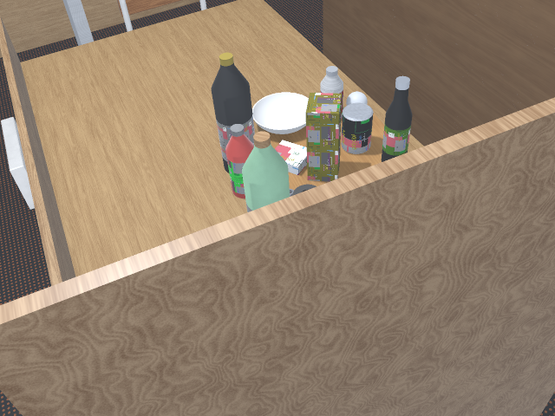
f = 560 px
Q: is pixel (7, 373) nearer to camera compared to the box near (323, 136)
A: Yes
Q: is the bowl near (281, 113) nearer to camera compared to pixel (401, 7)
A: Yes
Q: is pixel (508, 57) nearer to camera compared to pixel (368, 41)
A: Yes
